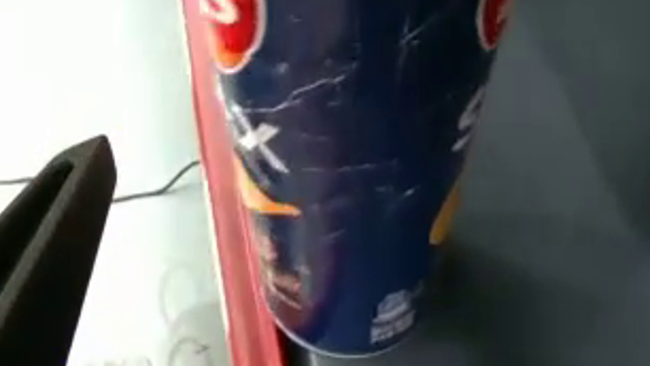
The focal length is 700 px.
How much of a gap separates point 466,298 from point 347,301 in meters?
0.063

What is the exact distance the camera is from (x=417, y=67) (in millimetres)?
119

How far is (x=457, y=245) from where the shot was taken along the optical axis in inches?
9.93

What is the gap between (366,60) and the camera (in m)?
0.115

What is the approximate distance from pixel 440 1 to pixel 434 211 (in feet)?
0.227

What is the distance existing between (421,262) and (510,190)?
3.53 inches

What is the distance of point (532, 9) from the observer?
0.322m

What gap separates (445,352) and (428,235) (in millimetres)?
70

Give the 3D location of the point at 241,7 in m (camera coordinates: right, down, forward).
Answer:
(-0.013, -0.028, 0.111)

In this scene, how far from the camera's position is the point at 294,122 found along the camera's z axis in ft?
0.429

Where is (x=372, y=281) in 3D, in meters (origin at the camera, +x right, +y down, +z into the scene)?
(0.012, 0.026, 0.185)

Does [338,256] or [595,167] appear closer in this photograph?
[338,256]

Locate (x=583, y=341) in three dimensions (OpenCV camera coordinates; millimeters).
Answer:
(84, 52, 229)

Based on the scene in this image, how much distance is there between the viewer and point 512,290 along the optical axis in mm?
241

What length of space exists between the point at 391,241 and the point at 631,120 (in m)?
0.159

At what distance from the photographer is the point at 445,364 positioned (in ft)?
0.742

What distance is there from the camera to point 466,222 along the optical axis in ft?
0.844

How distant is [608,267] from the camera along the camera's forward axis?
0.244 meters

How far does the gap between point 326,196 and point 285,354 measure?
0.103 metres
